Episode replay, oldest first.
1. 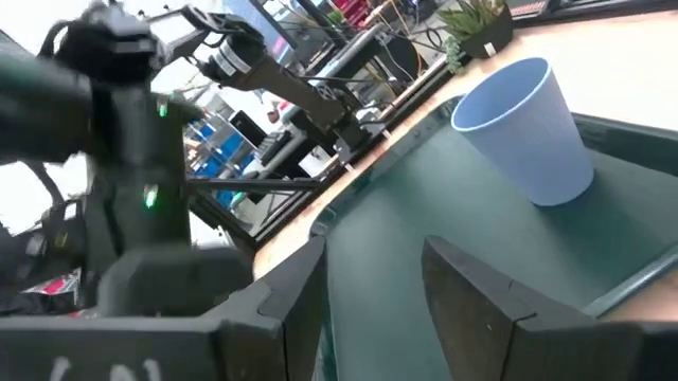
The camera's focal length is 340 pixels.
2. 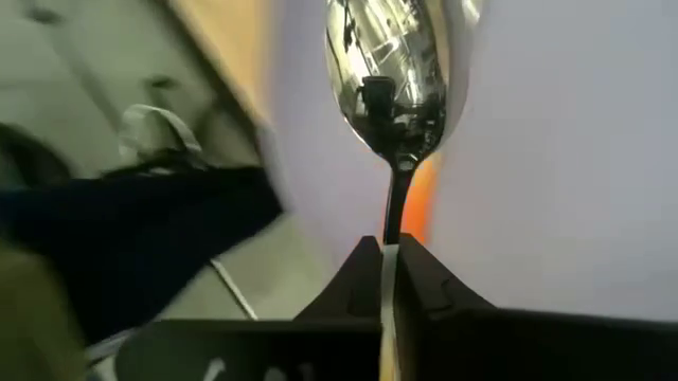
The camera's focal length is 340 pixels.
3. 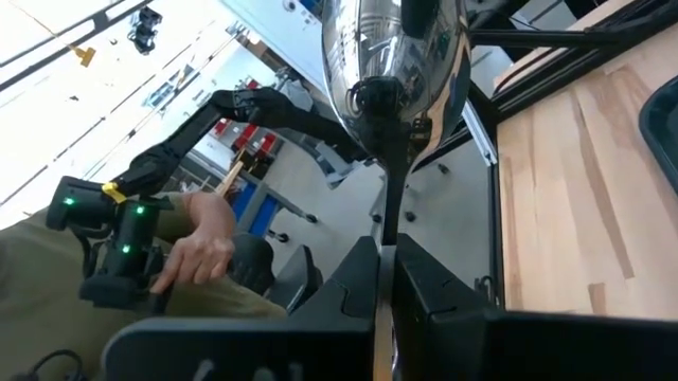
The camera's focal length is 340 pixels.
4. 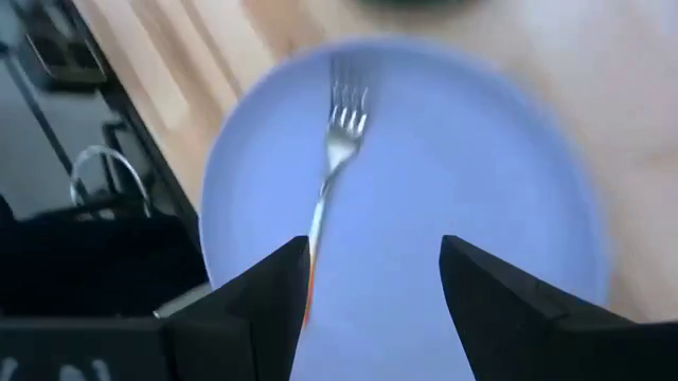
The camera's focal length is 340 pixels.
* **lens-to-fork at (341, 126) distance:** 23.5 cm
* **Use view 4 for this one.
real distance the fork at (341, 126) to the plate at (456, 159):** 7.9 cm
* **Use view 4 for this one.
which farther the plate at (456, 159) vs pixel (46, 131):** Pixel (46, 131)
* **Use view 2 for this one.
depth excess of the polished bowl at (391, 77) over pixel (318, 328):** 5.5 cm
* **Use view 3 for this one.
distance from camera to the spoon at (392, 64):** 8.8 cm
